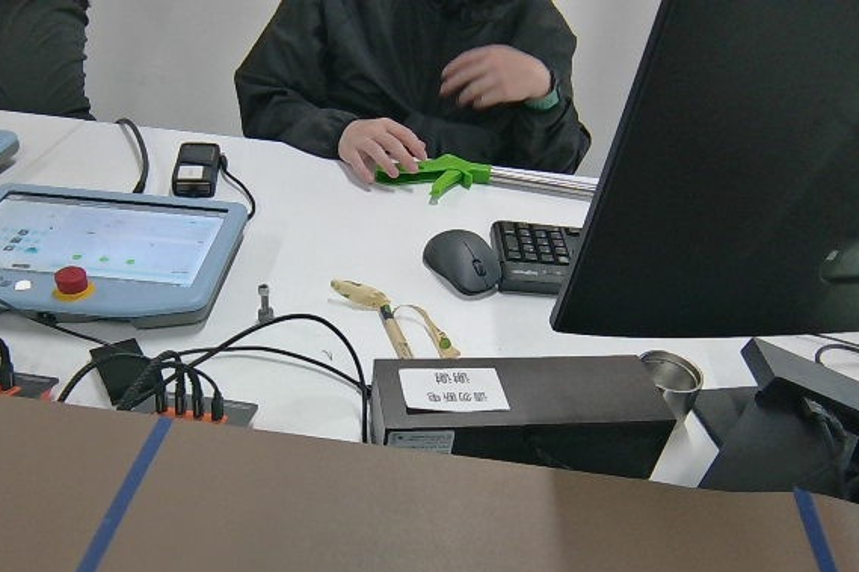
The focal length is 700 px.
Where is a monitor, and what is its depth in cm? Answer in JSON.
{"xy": [738, 166], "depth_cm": 41.2}
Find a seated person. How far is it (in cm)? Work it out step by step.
Location: (412, 76)
Edges: (236, 92), (572, 92)
Span in the image = 572 - 236 = 336 px
Real span ≈ 52.2 cm
Depth = focal length * real span / span in the image = 700 * 52.2 / 336 = 108.8 cm
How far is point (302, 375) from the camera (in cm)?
64.7
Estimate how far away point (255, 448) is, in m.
0.432
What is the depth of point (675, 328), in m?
0.500
